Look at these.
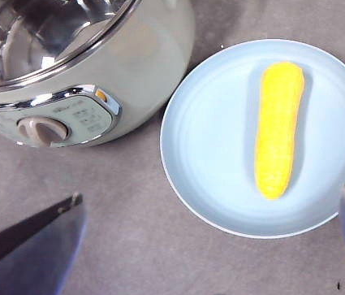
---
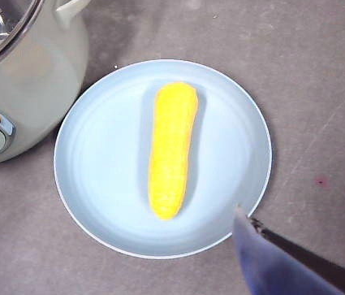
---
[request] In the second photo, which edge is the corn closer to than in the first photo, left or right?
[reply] left
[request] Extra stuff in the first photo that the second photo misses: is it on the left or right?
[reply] left
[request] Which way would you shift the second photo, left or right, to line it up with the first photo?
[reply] right
